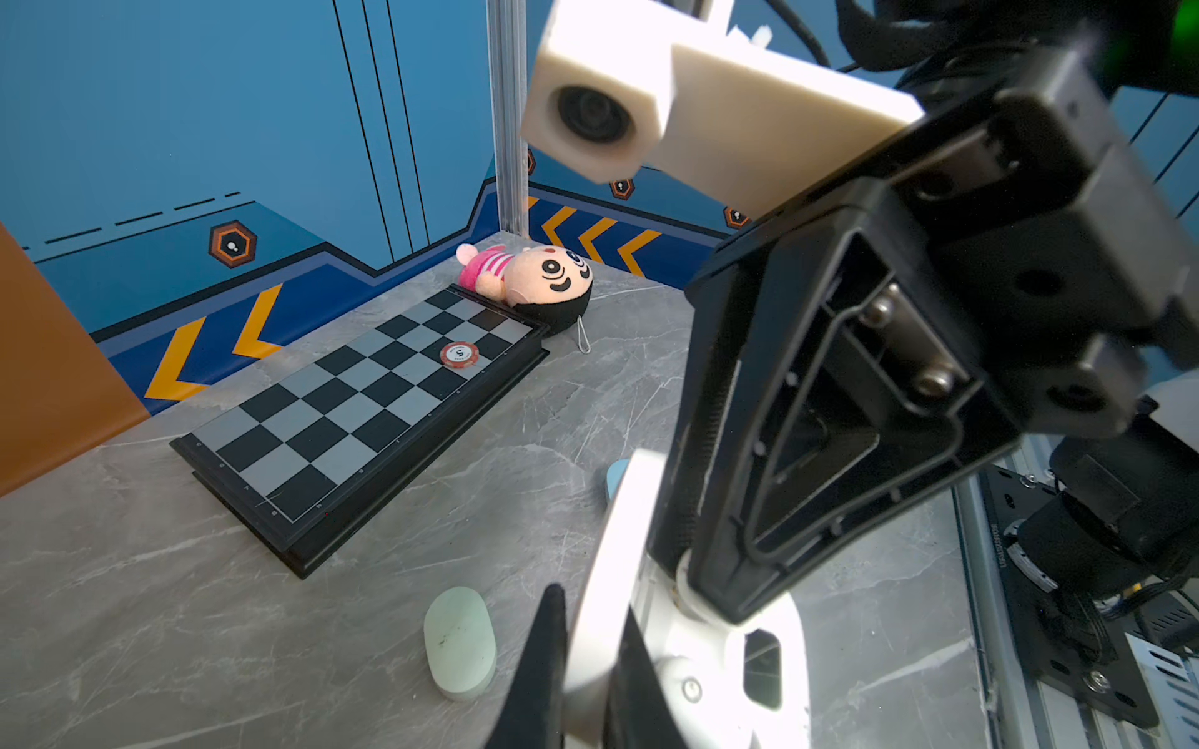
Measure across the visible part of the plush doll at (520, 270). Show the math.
True size ≈ 15.5 cm
Edges: (484, 251), (586, 306)
Size in pixels = √((586 − 484)² + (306 − 251)²) = 116 px
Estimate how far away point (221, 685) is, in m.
0.26
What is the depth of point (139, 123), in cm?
36.1
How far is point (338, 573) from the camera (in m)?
0.31
